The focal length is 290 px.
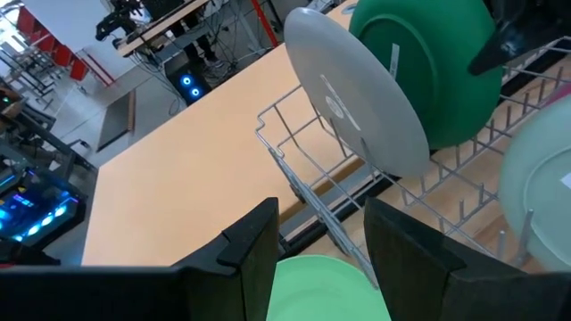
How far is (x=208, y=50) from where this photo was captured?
3.138 m

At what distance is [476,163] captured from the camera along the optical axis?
441mm

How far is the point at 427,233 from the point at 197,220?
0.621m

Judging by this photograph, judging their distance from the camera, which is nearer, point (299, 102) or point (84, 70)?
point (299, 102)

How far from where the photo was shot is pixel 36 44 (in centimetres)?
494.6

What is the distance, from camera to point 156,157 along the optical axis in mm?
934

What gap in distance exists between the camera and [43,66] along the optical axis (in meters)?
5.180

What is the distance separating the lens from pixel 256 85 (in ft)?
3.154

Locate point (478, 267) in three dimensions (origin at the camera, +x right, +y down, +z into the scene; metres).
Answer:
(0.040, 0.022, 0.060)

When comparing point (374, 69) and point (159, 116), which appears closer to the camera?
point (374, 69)

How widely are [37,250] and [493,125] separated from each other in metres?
3.542

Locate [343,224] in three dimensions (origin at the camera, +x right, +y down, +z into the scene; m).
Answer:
(0.091, 0.100, 0.471)

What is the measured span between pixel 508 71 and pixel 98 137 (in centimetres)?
430.0

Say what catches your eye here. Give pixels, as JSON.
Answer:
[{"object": "grey plate", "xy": [358, 98]}]

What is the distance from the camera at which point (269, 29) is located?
2.790 meters

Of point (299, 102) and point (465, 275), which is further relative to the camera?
point (299, 102)

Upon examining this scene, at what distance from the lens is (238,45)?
328.5 centimetres

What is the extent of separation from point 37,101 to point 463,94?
7041 mm
